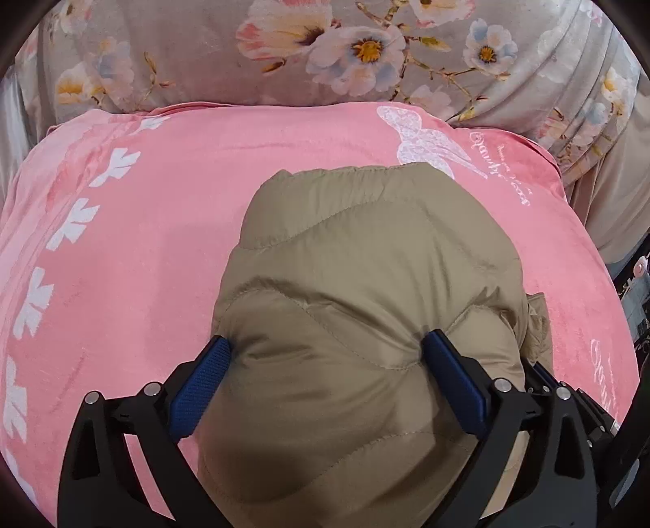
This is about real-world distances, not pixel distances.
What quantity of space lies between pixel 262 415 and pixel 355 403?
0.039 m

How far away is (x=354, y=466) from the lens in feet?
0.234

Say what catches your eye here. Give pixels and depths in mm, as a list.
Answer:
- tan quilted puffer jacket (366,284): 104 mm
- pink blanket (142,244): 236 mm

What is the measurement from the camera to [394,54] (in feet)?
1.263

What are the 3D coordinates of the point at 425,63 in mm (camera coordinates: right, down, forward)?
(231, -459, 401)

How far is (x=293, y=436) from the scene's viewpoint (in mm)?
81

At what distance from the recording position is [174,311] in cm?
19.4

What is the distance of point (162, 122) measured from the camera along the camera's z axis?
0.395 metres

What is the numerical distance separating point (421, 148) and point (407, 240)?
0.400 meters

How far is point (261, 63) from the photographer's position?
37.2 cm

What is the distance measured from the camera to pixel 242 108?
0.456 metres

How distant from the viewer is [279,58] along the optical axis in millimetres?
365

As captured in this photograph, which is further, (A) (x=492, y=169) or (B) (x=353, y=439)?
(A) (x=492, y=169)

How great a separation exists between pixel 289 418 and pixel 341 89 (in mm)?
599

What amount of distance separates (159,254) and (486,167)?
2.106 feet

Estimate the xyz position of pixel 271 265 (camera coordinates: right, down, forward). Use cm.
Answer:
(-2.5, 0.1, 11.5)

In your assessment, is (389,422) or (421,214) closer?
(389,422)

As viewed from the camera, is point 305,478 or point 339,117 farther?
point 339,117
